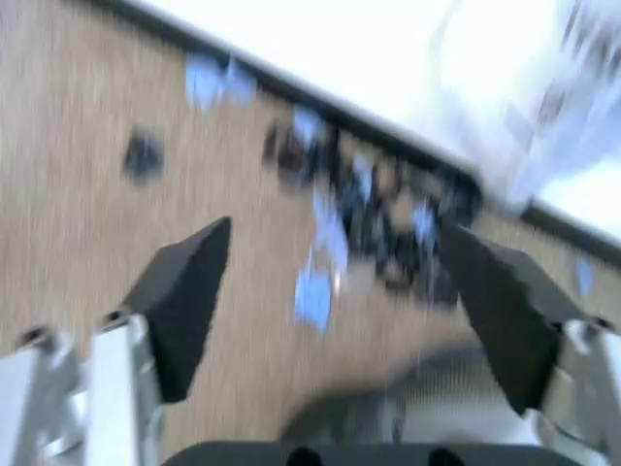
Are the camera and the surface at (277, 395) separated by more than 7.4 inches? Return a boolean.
true
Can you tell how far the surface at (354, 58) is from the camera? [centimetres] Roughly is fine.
~40 centimetres
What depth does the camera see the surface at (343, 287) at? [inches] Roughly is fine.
~18 inches
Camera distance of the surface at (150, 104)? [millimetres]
~464 millimetres
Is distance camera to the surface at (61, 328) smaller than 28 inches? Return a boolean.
true
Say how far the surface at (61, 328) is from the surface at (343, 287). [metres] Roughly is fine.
~0.36 metres
